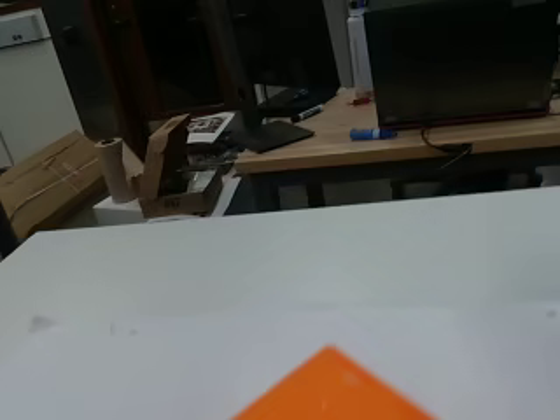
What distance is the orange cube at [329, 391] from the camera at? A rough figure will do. about 0.40 m
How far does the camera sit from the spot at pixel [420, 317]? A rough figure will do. about 0.47 m
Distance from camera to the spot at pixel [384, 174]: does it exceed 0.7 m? yes
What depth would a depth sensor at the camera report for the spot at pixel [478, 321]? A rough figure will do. about 0.45 m
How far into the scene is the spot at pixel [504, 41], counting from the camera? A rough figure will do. about 1.12 m
